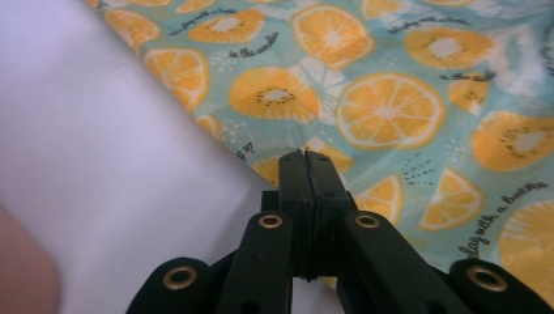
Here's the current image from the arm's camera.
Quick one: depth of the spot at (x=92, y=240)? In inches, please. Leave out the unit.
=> 4.6
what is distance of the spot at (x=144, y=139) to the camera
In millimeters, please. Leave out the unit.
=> 142
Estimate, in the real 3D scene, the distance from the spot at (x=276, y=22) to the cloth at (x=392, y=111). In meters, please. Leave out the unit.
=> 0.092
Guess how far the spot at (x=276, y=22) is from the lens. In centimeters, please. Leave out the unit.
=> 17.4
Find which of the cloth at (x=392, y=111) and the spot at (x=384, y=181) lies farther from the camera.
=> cloth at (x=392, y=111)
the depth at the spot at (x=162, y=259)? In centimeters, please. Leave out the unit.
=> 11.3
